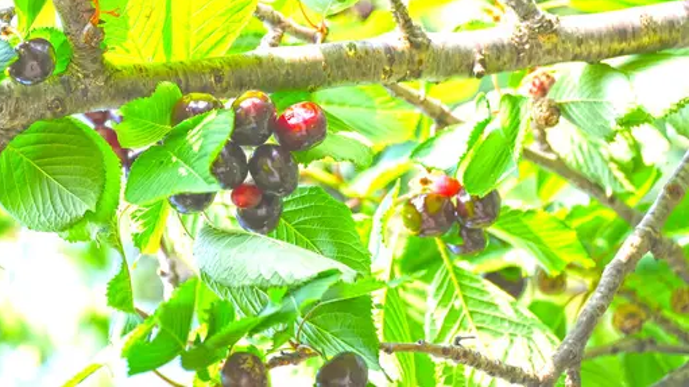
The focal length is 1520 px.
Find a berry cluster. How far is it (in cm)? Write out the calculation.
Position in the image: (262, 159)
Endpoints: (201, 211), (298, 103)
Size in pixels = √((298 - 201)² + (211 - 103)²) = 145 px
Actual size ≈ 5.3 cm
Depth = focal length × actual size / size in pixels = 1520 × 5.3 / 145 = 55.6 cm
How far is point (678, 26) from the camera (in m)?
0.666
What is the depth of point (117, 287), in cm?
53.7
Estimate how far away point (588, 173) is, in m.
0.753
